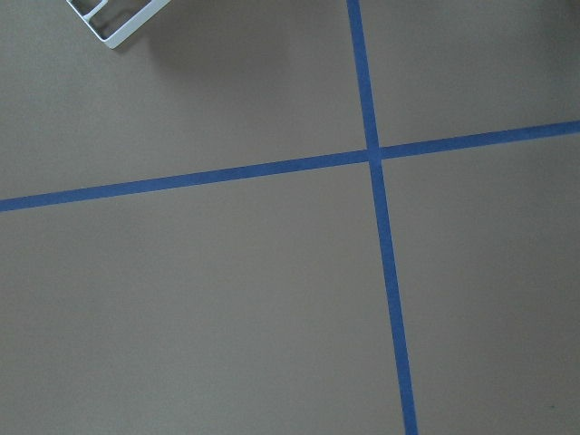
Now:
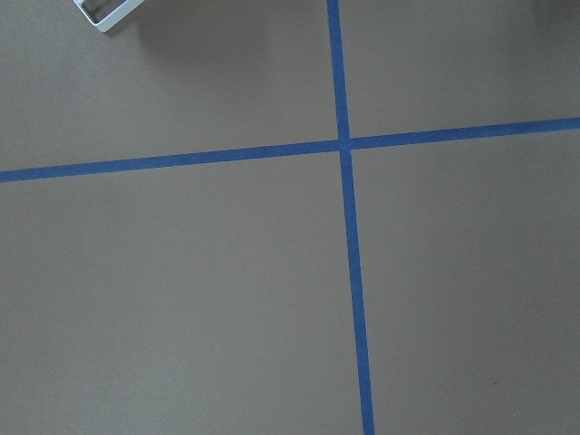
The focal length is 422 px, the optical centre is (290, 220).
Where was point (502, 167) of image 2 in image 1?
[546, 171]
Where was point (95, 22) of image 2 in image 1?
[103, 38]
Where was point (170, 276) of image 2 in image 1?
[191, 305]
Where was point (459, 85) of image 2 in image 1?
[493, 86]
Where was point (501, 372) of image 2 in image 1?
[560, 396]
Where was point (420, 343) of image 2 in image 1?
[468, 367]
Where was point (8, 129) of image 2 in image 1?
[13, 154]
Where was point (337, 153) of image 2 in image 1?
[366, 164]
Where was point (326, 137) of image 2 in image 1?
[354, 147]
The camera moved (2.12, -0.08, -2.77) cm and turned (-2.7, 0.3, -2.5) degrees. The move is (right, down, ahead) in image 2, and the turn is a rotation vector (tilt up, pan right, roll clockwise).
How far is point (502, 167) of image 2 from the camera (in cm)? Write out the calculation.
In image 1: (546, 171)
Lens distortion: small
Without the rotation = (546, 171) rotated by (2.7, -0.3, 2.5) degrees = (547, 162)
Disparity in x = 547 - 502 = 45 px
Pixels from centre = 547 - 290 = 257 px
Depth = (focal length × move right - pixels from centre × move ahead) / disparity = (422 × 2.12 - 257 × (-2.77)) / 45 = (894.64 - (-711.89)) / 45 = 1606.53 / 45 = 35.7 cm
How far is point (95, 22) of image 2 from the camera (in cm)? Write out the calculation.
In image 1: (103, 38)
Lens distortion: small
Without the rotation = (103, 38) rotated by (2.7, -0.3, 2.5) degrees = (105, 5)
Disparity in y = 5 - 22 = -17 px
Pixels from centre = 5 - 220 = -215 px
Depth = (focal length × move down - pixels from centre × move ahead) / disparity = (422 × (-0.08) - (-215) × (-2.77)) / (-17) = (-33.76 - 595.55) / (-17) = -629.31 / (-17) = 37.0 cm
